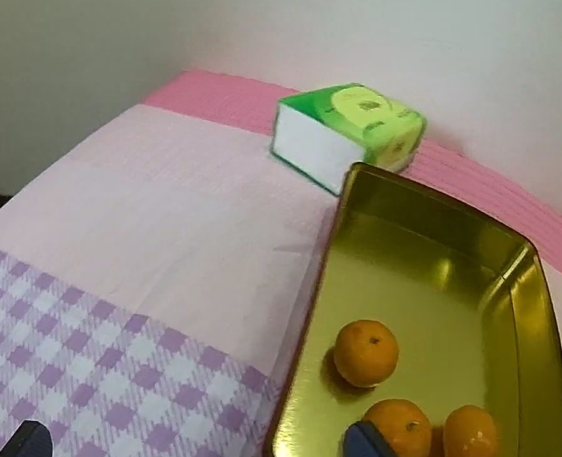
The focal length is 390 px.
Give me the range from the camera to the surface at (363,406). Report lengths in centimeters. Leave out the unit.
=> 19.9
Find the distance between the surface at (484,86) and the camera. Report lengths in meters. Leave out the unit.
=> 0.416
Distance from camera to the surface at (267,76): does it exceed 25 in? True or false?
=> False.
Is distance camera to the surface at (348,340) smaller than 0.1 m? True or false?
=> False.
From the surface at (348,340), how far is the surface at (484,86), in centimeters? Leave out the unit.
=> 39.6
